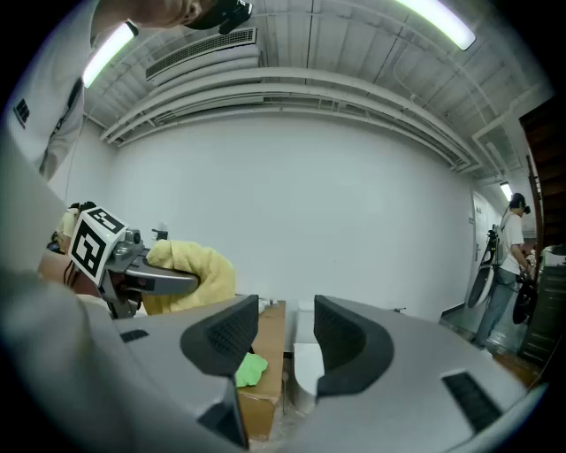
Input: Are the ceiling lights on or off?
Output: Switched on
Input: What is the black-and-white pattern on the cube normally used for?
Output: Markers like that are normally used to help cameras track an object's position and orientation.
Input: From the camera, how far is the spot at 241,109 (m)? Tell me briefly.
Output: Roughly 1.158 m.
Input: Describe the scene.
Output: A wide fisheye view shows a room with a large plain pale wall, pipes along the top and bright ceiling lights. Dark gripper fingers are in the foreground, and another device with a black-and-white marker cube is on the left. A person stands on the far right, and part of another person is visible at the upper left.
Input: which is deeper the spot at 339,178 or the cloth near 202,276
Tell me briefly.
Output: The spot at 339,178 is more distant.
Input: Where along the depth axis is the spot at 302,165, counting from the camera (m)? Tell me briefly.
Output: It's 1.205 m away.
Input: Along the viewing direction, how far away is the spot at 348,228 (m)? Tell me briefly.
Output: 1.140 m, roughly.
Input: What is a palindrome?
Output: A palindrome is a word or phrase that reads the same forwards and backwards.
